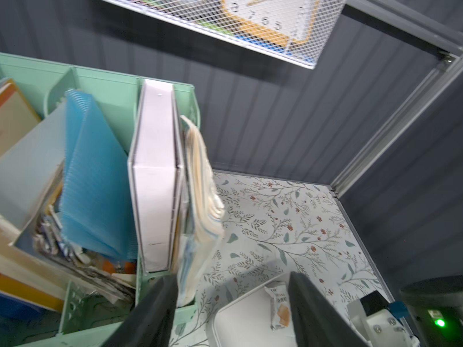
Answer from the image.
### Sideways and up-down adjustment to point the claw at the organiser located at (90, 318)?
left by 21.5 cm / down by 23.6 cm

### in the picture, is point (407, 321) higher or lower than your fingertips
lower

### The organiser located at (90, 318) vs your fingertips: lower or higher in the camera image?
lower

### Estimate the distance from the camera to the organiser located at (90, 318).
30.0 cm

